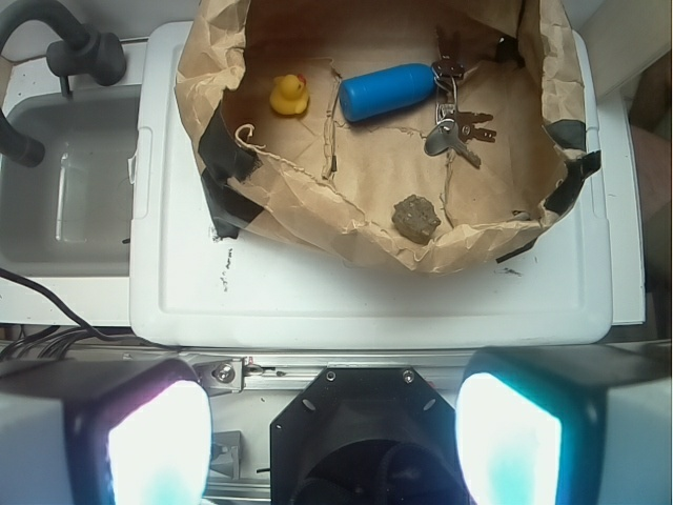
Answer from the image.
### Which is at less depth: the bottle @ <386, 91> or the grey sink @ <75, 179>?
A: the bottle B: the grey sink
A

### Say the depth of the white lid @ <368, 294>.
A: 90 millimeters B: 161 millimeters C: 287 millimeters
C

### How far away does the spot at pixel <360, 258> sit from the point where this was shot?
A: 348 millimeters B: 189 millimeters
B

### I need to know: is the spot at pixel <338, 350> over 200 millimeters from the camera?
A: No B: Yes
B

### What's the z-distance of the keys @ <451, 123> from the camera?
A: 295 millimeters B: 164 millimeters
A

### How far is the spot at pixel <334, 279> from where the picture was taken?
A: 423 millimeters B: 289 millimeters C: 197 millimeters
B

### Answer this for the image: the spot at pixel <571, 176> closer to the camera than the spot at pixel <92, 27>?
A: Yes B: No
A

### How far away from the viewer does the spot at pixel <192, 189> sit?
A: 142 millimeters B: 627 millimeters C: 298 millimeters
C

